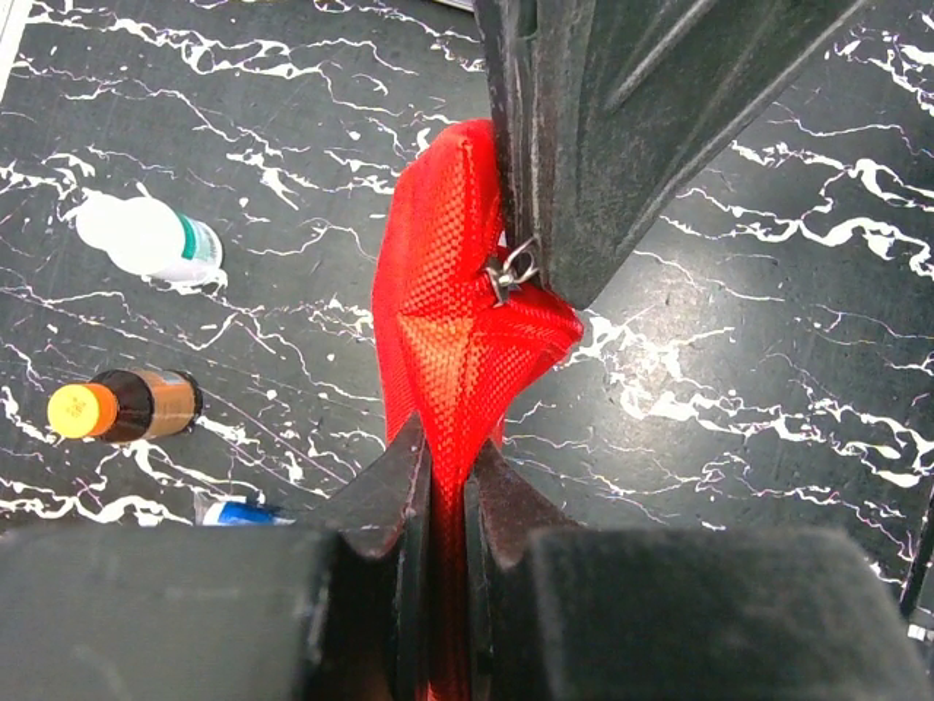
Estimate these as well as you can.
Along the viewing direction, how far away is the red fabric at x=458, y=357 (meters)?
About 0.104 m

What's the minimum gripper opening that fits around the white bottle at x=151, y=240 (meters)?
About 0.044 m

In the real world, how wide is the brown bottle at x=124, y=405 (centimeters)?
About 4.1 cm

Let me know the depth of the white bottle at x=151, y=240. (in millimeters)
About 323 mm

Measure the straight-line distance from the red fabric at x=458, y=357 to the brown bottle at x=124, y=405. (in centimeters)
About 28.6 cm

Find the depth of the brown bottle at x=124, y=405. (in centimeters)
About 31.9 cm

